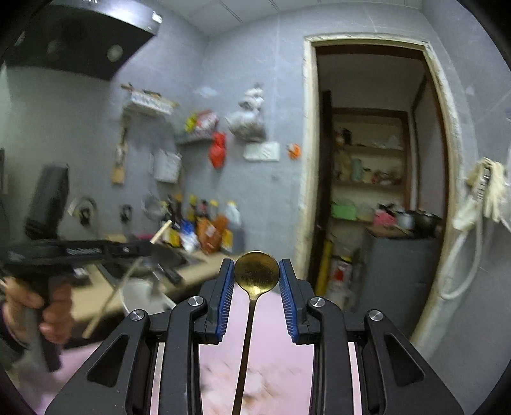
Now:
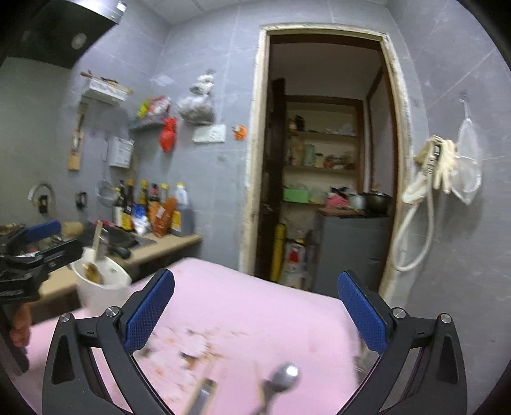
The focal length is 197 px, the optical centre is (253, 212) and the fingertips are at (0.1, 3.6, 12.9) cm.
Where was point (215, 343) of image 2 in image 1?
[272, 381]
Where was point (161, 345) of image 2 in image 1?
[216, 382]
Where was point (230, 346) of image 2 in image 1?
[286, 385]
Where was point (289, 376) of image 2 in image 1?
out of view
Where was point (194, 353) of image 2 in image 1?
[250, 391]
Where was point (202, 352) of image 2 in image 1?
[258, 390]
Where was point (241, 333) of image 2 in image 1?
[298, 371]
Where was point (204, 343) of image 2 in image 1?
[260, 380]
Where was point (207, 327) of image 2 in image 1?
[263, 363]
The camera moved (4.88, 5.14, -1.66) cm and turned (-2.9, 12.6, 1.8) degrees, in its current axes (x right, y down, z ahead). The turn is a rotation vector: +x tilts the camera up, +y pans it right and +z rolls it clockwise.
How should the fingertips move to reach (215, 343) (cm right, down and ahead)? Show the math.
Same point in image 1: (272, 381)
Lens distortion: too large to triangulate
Depth ≈ 26.8 cm
Right of the camera ≈ -6.3 cm
Down from the camera ≈ 21.5 cm
From the fingertips = (right, down, depth) - fingertips = (-6.3, 21.5, 26.8) - (0.1, 3.6, 12.9) = (-6.4, 17.9, 13.9) cm
Between the fingers? no
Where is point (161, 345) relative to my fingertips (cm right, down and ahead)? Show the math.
Same point in image 1: (216, 382)
Lens distortion: too large to triangulate
Depth ≈ 23.6 cm
Right of the camera ≈ -14.8 cm
Down from the camera ≈ 21.3 cm
From the fingertips = (right, down, depth) - fingertips = (-14.8, 21.3, 23.6) - (0.1, 3.6, 12.9) = (-14.9, 17.7, 10.7) cm
Between the fingers? no
